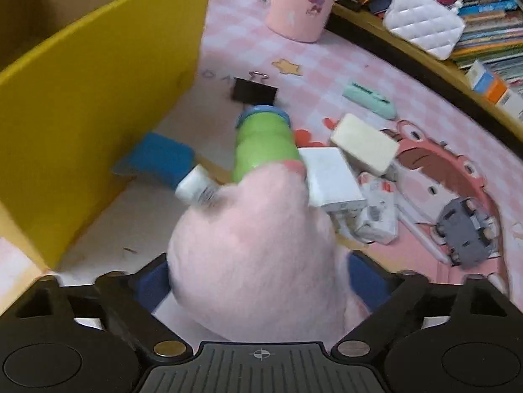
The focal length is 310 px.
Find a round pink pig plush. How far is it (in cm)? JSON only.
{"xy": [254, 252], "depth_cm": 11.4}
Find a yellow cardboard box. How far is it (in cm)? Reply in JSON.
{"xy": [65, 92], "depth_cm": 11.4}
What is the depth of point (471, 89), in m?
0.429
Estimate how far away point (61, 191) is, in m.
0.139
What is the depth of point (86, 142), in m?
0.148
